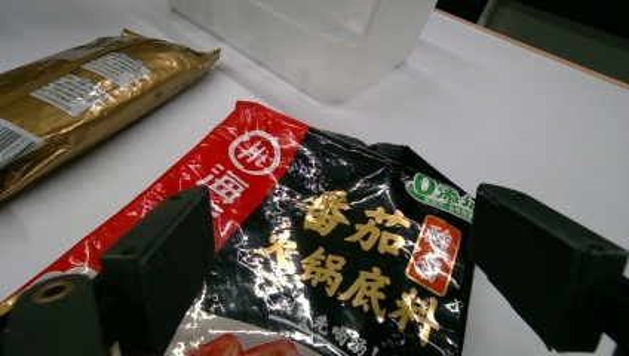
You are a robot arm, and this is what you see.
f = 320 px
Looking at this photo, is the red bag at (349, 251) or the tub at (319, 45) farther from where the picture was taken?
tub

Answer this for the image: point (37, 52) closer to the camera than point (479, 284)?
No

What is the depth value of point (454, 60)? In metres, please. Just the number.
0.32

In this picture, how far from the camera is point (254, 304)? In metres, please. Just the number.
0.12

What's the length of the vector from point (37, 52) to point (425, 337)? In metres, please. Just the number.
0.31

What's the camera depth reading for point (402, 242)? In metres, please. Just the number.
0.13

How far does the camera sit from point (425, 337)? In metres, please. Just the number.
0.11

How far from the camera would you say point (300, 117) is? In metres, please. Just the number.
0.23

